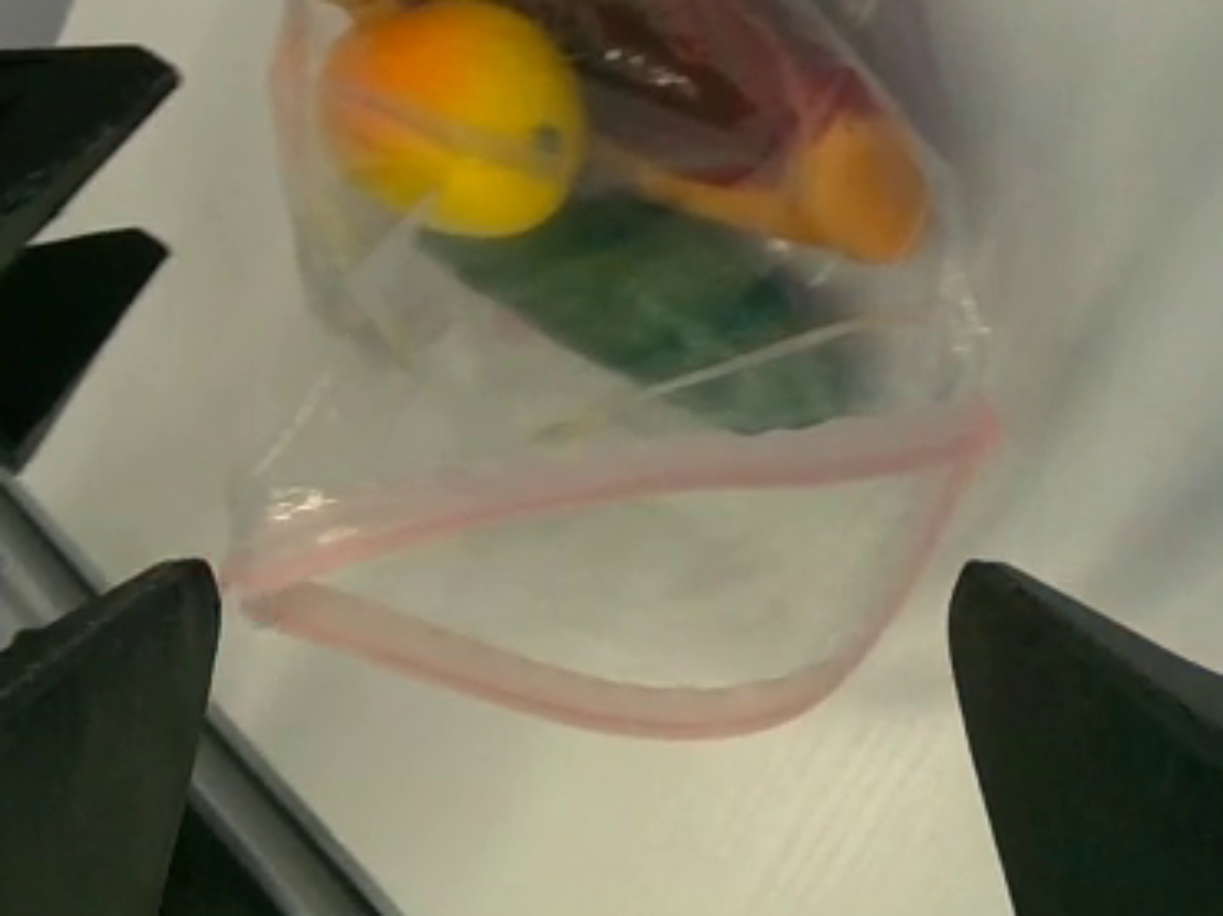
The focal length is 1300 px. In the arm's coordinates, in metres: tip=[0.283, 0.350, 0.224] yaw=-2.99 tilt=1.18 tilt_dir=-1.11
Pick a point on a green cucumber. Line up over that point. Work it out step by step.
Green cucumber: pixel (659, 295)
Spot straight below the gripper: (1094, 640)
Gap right in the picture: about -0.087 m
Gap up in the picture: about 0.090 m
Picture right, in the arm's axes = (cos(yaw), sin(yaw)) = (cos(-2.99), sin(-2.99)) = (-0.989, -0.151)
Picture up, in the arm's axes = (-sin(yaw), cos(yaw)) = (0.151, -0.989)
Move = gap right * picture right + gap up * picture up = -0.087 * (-0.989, -0.151) + 0.090 * (0.151, -0.989) = (0.100, -0.076) m
Target = tip + move = (0.283, 0.350) + (0.100, -0.076) = (0.383, 0.274) m
Length of the move = sqrt(0.100^2 + (-0.076)^2) = 0.126 m
Lined up before moving (within 0.02 m)? 0.126 >= 0.02, so no
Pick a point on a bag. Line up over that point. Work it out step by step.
Bag: pixel (556, 54)
Spot straight below the gripper: (1094, 640)
Gap right in the picture: about -0.094 m
Gap up in the picture: about 0.146 m
Picture right, in the arm's axes = (cos(yaw), sin(yaw)) = (cos(-2.99), sin(-2.99)) = (-0.989, -0.151)
Picture up, in the arm's axes = (-sin(yaw), cos(yaw)) = (0.151, -0.989)
Move = gap right * picture right + gap up * picture up = -0.094 * (-0.989, -0.151) + 0.146 * (0.151, -0.989) = (0.115, -0.130) m
Target = tip + move = (0.283, 0.350) + (0.115, -0.130) = (0.398, 0.220) m
Length of the move = sqrt(0.115^2 + (-0.130)^2) = 0.174 m
Lined up before moving (within 0.02 m)? 0.174 >= 0.02, so no
